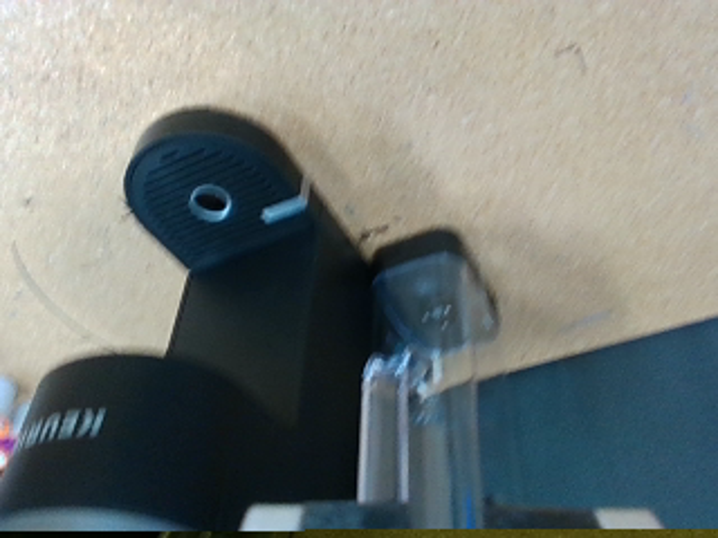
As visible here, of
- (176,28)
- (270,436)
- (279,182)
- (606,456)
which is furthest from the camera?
(606,456)

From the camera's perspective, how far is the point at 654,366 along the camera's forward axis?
617 mm

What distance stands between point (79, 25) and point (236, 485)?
0.954 ft

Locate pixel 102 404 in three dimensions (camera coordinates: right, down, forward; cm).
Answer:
(-12.0, 6.1, 30.9)

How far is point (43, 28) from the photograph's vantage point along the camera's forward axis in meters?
0.423

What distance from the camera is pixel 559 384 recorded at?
0.652 meters

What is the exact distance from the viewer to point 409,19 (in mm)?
412

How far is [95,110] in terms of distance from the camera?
46.6 cm

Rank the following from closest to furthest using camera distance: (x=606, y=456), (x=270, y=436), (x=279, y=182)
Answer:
(x=270, y=436) → (x=279, y=182) → (x=606, y=456)

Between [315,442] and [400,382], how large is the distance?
0.199 ft

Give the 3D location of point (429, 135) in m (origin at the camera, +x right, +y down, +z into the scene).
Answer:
(0.041, -0.092, 0.473)

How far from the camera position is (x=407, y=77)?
0.440 meters

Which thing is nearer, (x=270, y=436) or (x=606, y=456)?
(x=270, y=436)

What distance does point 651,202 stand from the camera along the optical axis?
0.514m

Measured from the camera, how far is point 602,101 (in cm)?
45.1

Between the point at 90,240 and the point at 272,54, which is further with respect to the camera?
the point at 90,240

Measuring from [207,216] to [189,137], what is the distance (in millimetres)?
68

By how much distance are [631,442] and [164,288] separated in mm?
424

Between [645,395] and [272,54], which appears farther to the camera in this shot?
[645,395]

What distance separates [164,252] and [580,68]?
34.6 centimetres

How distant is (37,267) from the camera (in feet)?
1.909

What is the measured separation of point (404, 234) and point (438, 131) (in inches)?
3.96

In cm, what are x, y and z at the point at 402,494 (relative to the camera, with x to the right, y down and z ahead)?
(1.7, 11.8, 36.0)
